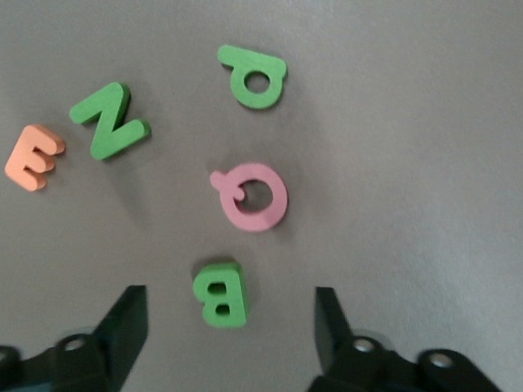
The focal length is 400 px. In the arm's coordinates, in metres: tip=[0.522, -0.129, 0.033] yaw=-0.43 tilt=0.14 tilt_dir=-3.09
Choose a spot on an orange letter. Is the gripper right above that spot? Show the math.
Orange letter: at (31, 159)
Where the gripper would land: (241, 283)
Gap right in the image ≈ -0.109 m
Gap up in the image ≈ 0.062 m
Image right, in the arm's axes = (cos(yaw), sin(yaw)) = (cos(-0.43), sin(-0.43)) = (0.909, -0.417)
Image up, in the arm's axes = (-sin(yaw), cos(yaw)) = (0.417, 0.909)
Move = gap right × image right + gap up × image up = -0.109 × (0.909, -0.417) + 0.062 × (0.417, 0.909) = (-0.073, 0.102) m
Goal = tip + move = (0.522, -0.129) + (-0.073, 0.102) = (0.449, -0.027) m
Distance to move = √((-0.073)² + 0.102²) = 0.125 m
Lined up (within 0.02 m)? 0.125 ≥ 0.02, so no
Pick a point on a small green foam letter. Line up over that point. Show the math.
Small green foam letter: at (218, 285)
Where the gripper would land: (241, 283)
Gap right in the image ≈ -0.013 m
Gap up in the image ≈ -0.005 m
Image right, in the arm's axes = (cos(yaw), sin(yaw)) = (cos(-0.43), sin(-0.43)) = (0.909, -0.417)
Image up, in the arm's axes = (-sin(yaw), cos(yaw)) = (0.417, 0.909)
Move = gap right × image right + gap up × image up = -0.013 × (0.909, -0.417) + (-0.005) × (0.417, 0.909) = (-0.014, 0.001) m
Goal = tip + move = (0.522, -0.129) + (-0.014, 0.001) = (0.508, -0.128) m
Distance to move = √((-0.014)² + 0.001²) = 0.014 m
Lined up already (within 0.02 m)? 0.014 < 0.02, so yes
